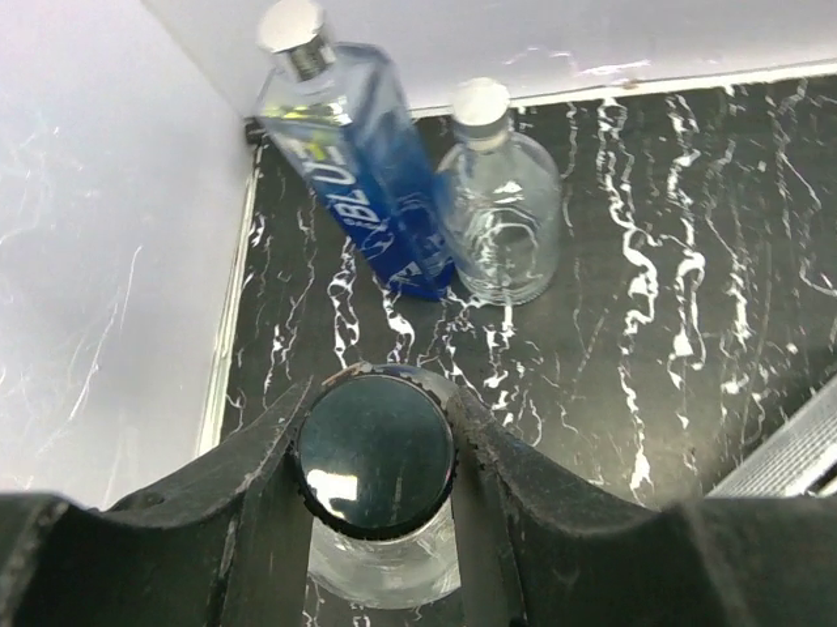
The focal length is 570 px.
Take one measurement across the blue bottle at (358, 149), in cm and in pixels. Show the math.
Physical size ≈ 7.5 cm
Endpoints: (311, 187), (407, 112)
Apparent size = sqrt((407 - 311)^2 + (187 - 112)^2) = 122 px
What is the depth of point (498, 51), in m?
0.547
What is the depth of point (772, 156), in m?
0.494
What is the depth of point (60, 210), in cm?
42.4
